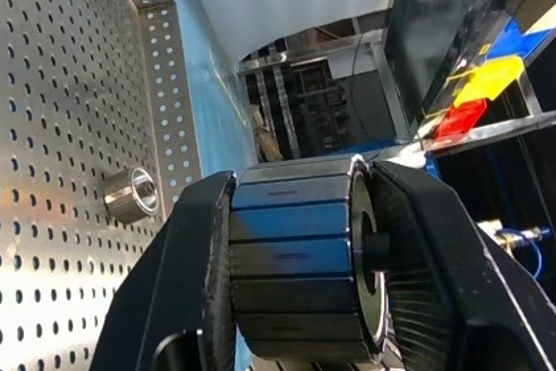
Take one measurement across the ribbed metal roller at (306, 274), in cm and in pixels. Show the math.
Physical size ≈ 3.7 cm
Endpoints: (300, 161), (312, 360)
Apparent size = √((312 - 300)² + (360 - 161)²) = 199 px
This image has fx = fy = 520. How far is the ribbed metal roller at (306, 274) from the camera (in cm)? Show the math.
Distance from the camera = focal length × physical size / apparent size = 520 × 3.7 / 199 = 9.7 cm
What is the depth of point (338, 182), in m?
0.095
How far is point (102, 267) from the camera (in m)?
0.357
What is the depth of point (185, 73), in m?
0.597
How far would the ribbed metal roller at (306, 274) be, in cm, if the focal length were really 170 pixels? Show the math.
Distance from the camera = focal length × physical size / apparent size = 170 × 3.7 / 199 = 3.2 cm
